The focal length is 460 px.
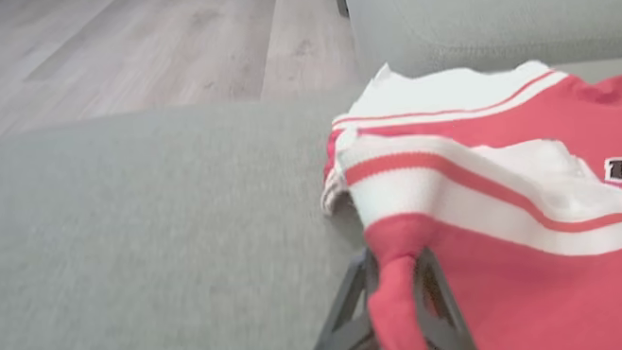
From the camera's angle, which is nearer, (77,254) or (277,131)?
(77,254)

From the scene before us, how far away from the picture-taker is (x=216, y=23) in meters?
1.835

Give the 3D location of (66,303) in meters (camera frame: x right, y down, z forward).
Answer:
(-0.103, 0.055, 0.210)

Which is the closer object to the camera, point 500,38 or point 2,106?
point 500,38

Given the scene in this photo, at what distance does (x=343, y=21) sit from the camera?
1.717 metres

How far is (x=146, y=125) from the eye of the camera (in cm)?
36.2

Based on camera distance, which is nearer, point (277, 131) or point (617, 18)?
point (277, 131)

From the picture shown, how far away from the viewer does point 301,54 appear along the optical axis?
1488 millimetres

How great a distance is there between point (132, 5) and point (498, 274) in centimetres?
228.7

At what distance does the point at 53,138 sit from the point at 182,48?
4.382ft

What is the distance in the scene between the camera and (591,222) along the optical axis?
164 mm

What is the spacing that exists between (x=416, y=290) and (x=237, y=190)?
18.2 centimetres

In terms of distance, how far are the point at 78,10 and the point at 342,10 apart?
3.753 ft

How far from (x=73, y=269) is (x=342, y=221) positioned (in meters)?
0.125

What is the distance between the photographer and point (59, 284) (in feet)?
0.724

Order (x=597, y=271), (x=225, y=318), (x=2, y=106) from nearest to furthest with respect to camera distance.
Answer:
(x=597, y=271) < (x=225, y=318) < (x=2, y=106)

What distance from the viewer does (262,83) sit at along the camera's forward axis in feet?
4.364

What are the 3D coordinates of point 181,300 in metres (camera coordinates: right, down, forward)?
(-0.053, 0.052, 0.197)

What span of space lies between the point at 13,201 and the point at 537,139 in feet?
0.986

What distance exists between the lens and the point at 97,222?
0.257 m

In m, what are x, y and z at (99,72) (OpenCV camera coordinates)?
(-0.620, -0.301, 1.526)

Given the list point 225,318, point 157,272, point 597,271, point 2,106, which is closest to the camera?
point 597,271

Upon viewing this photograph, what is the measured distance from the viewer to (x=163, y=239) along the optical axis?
0.763ft
